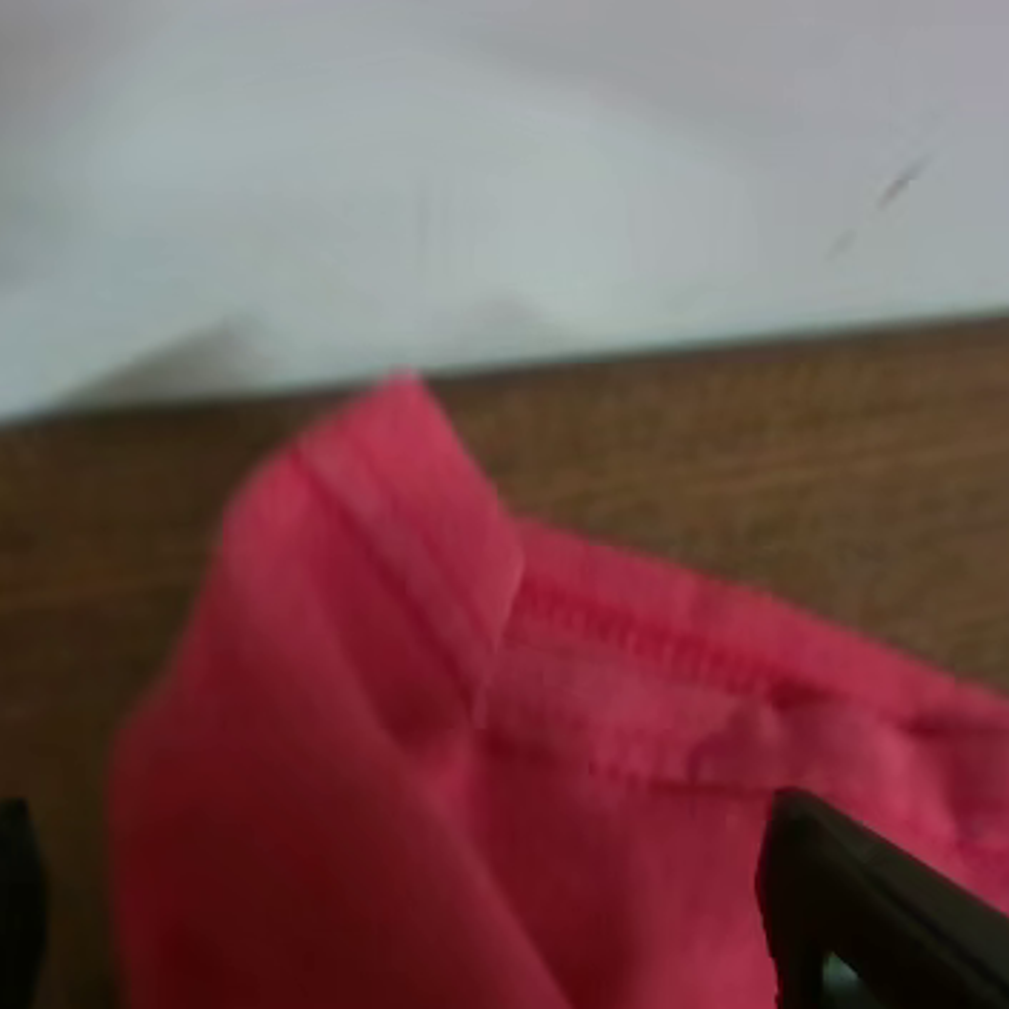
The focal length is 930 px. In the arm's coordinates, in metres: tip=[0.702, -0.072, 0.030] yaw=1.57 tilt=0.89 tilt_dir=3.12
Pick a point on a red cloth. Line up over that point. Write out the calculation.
Red cloth: at (467, 738)
Spot straight below the gripper: (391, 858)
Gap right in the image ≈ 0.010 m
Gap up in the image ≈ 0.016 m
Image right, in the arm's axes = (cos(yaw), sin(yaw)) = (cos(1.57), sin(1.57)) = (0.001, 1.000)
Image up, in the arm's axes = (-sin(yaw), cos(yaw)) = (-1.000, 0.001)
Move = gap right · image right + gap up · image up = 0.010 · (0.001, 1.000) + 0.016 · (-1.000, 0.001) = (-0.016, 0.010) m
New position = tip + move = (0.702, -0.072) + (-0.016, 0.010) = (0.686, -0.062) m
Distance to move = √((-0.016)² + 0.010²) = 0.019 m
Lined up before the move (within 0.02 m)? 0.019 < 0.02, so yes
